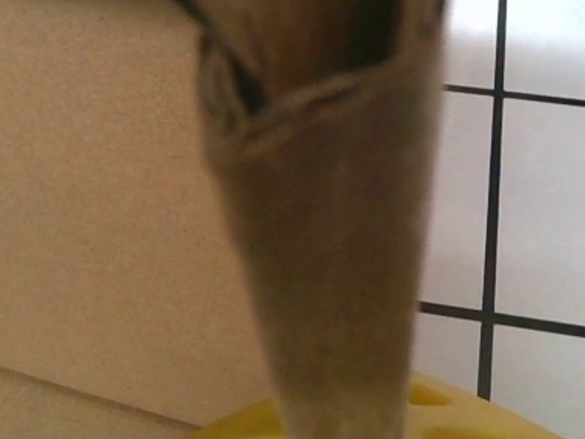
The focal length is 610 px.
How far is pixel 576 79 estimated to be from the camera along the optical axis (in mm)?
241

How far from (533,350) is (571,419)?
2.2 cm

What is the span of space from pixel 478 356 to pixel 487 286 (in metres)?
0.03

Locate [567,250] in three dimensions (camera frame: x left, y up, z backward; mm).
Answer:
(-93, -11, -199)

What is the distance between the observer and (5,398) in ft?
0.51

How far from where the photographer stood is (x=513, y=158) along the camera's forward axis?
0.729 ft

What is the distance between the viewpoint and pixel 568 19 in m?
0.26

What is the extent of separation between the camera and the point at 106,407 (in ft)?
0.50

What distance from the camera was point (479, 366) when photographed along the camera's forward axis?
182 millimetres

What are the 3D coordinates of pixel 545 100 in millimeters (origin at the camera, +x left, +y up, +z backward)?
(-103, 48, -237)

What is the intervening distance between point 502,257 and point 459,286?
19mm

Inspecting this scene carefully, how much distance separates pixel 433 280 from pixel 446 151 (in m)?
0.06

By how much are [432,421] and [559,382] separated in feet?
0.41

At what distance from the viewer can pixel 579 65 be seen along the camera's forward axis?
0.24 m

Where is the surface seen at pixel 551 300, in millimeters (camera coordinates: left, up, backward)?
(-84, -26, -190)

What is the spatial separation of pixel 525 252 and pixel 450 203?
0.103 feet

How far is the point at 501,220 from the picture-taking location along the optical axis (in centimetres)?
20.8

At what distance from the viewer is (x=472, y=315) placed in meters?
0.19
